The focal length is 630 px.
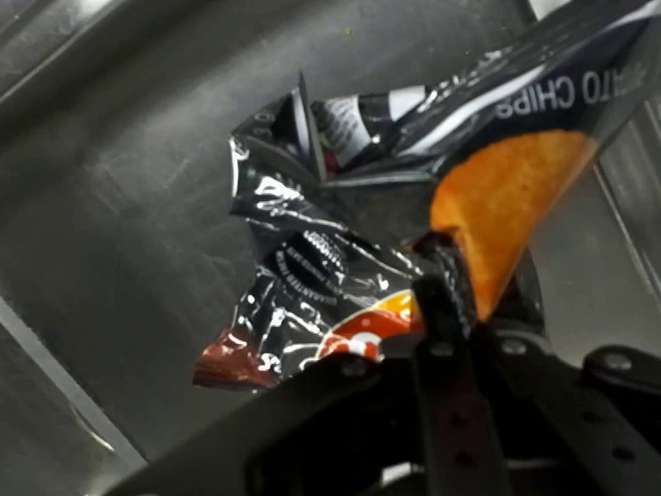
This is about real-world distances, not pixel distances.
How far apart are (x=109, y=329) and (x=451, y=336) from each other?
15.02 inches

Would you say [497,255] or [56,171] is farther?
[56,171]

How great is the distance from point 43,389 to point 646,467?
27.05 inches

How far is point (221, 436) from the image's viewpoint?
3.92 inches

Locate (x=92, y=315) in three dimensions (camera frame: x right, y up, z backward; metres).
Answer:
(-0.171, -0.048, -0.451)

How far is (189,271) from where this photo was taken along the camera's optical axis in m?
0.51

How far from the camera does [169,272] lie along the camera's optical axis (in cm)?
50.4

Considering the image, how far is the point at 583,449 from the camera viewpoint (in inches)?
3.49

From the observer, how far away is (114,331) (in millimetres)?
461

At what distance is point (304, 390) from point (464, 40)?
0.951 feet

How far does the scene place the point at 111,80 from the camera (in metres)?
0.41

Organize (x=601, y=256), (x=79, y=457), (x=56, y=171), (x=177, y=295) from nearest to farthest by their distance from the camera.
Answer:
(x=601, y=256) < (x=56, y=171) < (x=177, y=295) < (x=79, y=457)

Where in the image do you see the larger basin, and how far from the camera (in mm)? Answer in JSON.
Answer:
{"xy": [133, 181], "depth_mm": 474}

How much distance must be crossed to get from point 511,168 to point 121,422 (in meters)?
0.39

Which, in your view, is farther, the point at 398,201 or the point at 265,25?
the point at 265,25

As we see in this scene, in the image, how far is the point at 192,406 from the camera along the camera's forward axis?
1.650ft

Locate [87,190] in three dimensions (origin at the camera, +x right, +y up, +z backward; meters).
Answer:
(-0.183, 0.043, -0.472)

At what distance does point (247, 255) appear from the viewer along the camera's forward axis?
487mm
